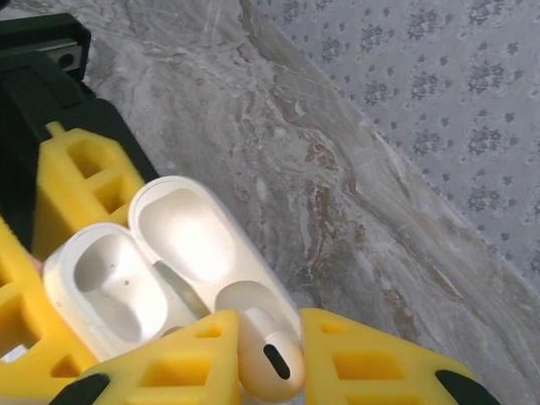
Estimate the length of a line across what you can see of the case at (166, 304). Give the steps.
True span ≈ 4.2 cm
Opposite edges: (96, 355), (251, 244)
Span in the image = √((251 - 96)² + (355 - 244)²) = 191 px
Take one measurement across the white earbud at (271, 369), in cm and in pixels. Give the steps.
True span ≈ 1.7 cm
Opposite edges: (271, 317), (271, 401)
Span in the image = 401 - 317 = 84 px
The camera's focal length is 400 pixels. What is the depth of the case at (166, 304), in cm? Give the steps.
Depth = focal length × true span / span in the image = 400 × 4.2 / 191 = 8.8 cm
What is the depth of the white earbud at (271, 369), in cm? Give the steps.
Depth = focal length × true span / span in the image = 400 × 1.7 / 84 = 8.1 cm
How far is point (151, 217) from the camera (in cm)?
9.4
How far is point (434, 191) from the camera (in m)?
0.600
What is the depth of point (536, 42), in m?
0.461
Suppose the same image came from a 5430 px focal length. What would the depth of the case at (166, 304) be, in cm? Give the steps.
Depth = focal length × true span / span in the image = 5430 × 4.2 / 191 = 119.4 cm
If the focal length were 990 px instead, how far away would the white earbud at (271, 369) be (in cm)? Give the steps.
Depth = focal length × true span / span in the image = 990 × 1.7 / 84 = 20.0 cm
